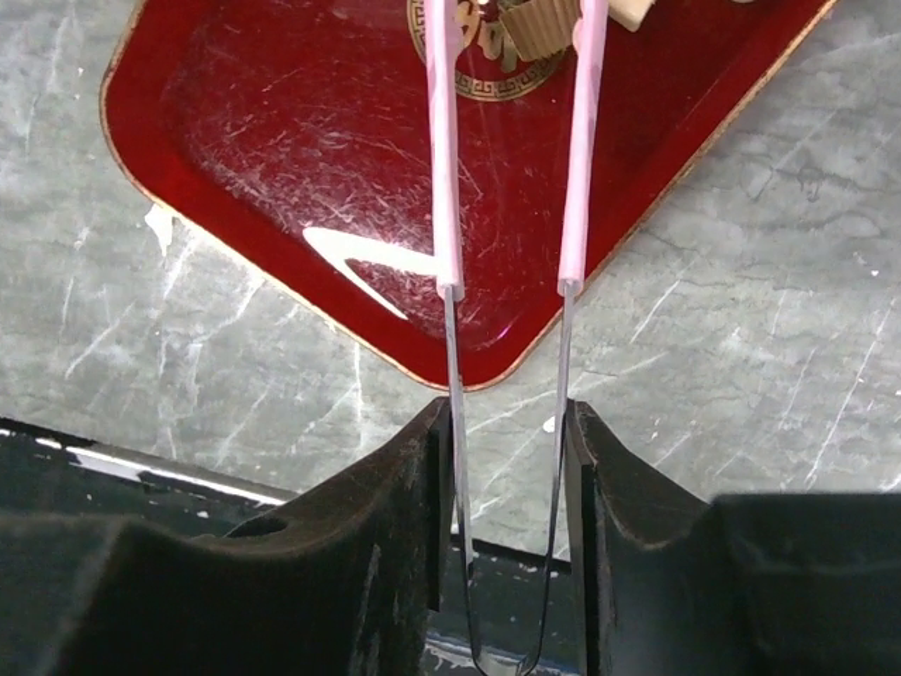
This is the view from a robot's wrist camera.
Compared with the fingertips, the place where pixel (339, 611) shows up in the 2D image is lower.
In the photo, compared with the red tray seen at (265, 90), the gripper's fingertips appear lower.
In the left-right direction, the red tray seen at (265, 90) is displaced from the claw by 9.0 centimeters left.
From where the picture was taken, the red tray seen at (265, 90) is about 21.4 centimeters away.
